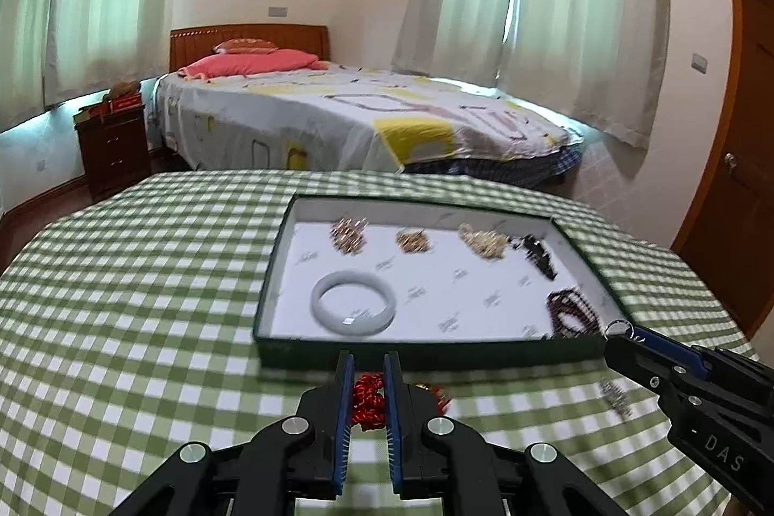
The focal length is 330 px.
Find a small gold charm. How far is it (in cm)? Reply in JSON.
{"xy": [412, 242], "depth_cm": 34.8}
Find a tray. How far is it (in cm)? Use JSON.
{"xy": [466, 310], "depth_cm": 28.1}
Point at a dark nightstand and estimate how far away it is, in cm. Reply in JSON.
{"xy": [113, 143], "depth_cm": 138.0}
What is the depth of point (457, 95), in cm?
126.5
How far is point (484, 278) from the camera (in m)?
0.320
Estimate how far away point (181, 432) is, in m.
0.166
